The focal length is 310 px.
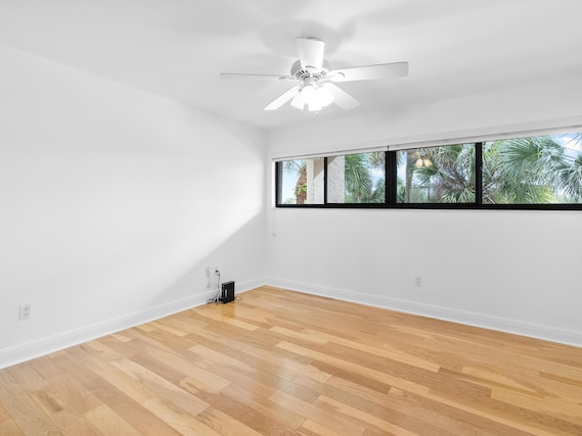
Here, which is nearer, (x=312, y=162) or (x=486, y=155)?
(x=486, y=155)

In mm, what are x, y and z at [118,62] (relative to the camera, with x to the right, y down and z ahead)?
(-1339, -1202, 2364)

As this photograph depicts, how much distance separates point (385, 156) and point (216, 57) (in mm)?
2176

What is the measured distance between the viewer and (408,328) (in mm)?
2931

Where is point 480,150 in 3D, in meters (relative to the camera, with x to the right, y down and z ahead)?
(1.84, -0.66, 3.10)

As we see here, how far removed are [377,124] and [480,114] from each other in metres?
0.98

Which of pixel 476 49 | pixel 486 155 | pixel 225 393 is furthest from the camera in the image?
pixel 486 155

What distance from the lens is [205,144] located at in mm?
3547

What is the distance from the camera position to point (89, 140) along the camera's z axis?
8.35 ft

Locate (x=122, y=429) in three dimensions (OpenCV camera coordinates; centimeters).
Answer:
(-85, 107, 155)

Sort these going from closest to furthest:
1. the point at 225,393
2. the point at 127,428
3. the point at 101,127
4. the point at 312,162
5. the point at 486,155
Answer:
the point at 127,428 → the point at 225,393 → the point at 101,127 → the point at 486,155 → the point at 312,162

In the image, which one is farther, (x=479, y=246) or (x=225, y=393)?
(x=479, y=246)

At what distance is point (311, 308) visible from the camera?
3440 mm

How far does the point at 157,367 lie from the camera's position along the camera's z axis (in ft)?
7.05

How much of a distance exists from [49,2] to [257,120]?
2.44 m

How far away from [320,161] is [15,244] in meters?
3.24

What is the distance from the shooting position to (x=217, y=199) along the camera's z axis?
3721 mm

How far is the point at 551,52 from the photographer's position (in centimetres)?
227

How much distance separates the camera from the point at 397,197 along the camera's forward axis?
3557 mm

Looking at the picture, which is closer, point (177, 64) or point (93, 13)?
point (93, 13)

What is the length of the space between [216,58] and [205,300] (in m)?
2.51

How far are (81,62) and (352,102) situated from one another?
2.13 metres

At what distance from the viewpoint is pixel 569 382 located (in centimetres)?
208
